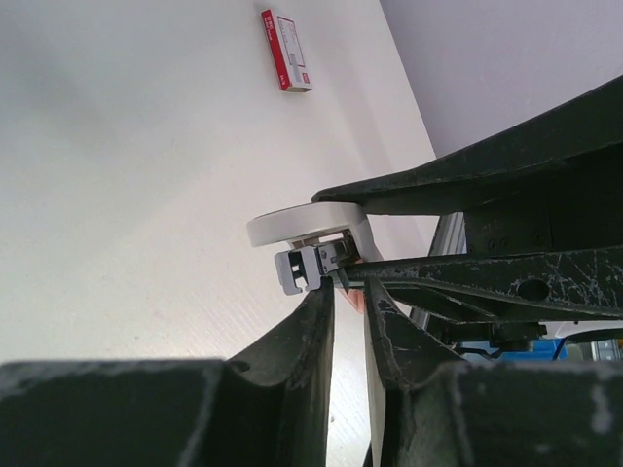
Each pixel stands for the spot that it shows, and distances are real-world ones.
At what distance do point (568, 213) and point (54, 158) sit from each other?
0.762ft

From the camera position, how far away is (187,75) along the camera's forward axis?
29.5 cm

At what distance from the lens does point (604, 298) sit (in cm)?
11.6

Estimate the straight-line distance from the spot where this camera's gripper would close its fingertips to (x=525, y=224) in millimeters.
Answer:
78

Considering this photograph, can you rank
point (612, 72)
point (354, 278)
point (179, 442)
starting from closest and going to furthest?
point (179, 442) → point (354, 278) → point (612, 72)

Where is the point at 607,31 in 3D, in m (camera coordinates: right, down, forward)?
(0.431, -0.295, 0.567)

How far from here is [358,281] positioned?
0.156 metres

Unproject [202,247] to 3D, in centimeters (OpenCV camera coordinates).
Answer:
(-7.0, 0.9, 28.2)

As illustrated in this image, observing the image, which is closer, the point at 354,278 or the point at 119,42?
the point at 354,278

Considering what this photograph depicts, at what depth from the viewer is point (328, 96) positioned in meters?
0.450

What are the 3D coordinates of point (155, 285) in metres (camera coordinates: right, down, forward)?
(-0.088, 0.030, 0.249)

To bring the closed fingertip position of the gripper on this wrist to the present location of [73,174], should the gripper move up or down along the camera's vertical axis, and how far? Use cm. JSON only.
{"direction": "up", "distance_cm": 4.8}

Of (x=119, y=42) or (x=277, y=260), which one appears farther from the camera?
(x=119, y=42)

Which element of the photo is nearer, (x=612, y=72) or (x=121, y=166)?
(x=121, y=166)

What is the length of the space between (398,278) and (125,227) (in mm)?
163

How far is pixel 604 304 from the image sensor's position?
116 millimetres

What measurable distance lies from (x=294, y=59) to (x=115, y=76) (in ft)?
0.580

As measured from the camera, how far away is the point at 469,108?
2.321 ft

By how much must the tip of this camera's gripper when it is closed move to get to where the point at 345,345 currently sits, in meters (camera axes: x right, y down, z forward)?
(0.020, 0.089, 0.252)

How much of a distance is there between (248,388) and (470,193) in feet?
0.460

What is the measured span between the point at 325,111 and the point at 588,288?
35.8cm

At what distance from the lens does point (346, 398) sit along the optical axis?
386 millimetres

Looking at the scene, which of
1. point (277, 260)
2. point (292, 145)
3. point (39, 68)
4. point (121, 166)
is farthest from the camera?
point (292, 145)

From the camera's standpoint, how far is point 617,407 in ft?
0.096

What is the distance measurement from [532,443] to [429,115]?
2.544ft

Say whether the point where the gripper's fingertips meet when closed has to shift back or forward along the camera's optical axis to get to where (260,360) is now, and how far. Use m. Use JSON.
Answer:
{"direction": "back", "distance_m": 0.072}

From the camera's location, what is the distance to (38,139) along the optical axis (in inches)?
8.41
